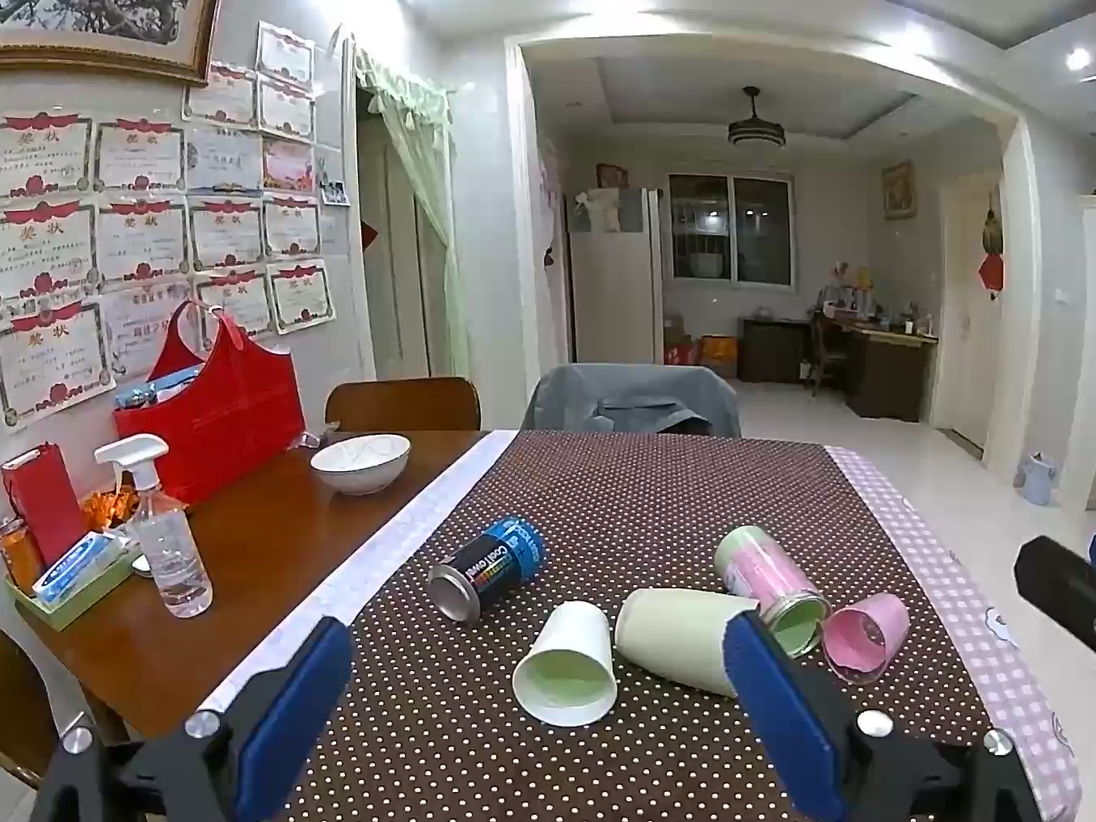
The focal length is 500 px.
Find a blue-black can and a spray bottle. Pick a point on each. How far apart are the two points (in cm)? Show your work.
Blue-black can: pixel (487, 571), depth ~ 45.0 cm
Spray bottle: pixel (164, 530), depth ~ 44.2 cm
Difference in the image plane ~ 37.1 cm
Depth difference = 45.0 - 44.2 = 0.8 cm
Total distance = sqrt(difference in the image plane**2 + depth difference**2) = sqrt(37.1**2 + 0.8**2) = 37.1 cm
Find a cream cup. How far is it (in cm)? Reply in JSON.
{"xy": [681, 643], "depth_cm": 34.0}
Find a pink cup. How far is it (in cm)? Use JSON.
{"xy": [867, 639], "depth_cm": 33.0}
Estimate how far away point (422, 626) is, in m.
0.46
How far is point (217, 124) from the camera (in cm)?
80.2
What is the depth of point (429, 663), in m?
0.41
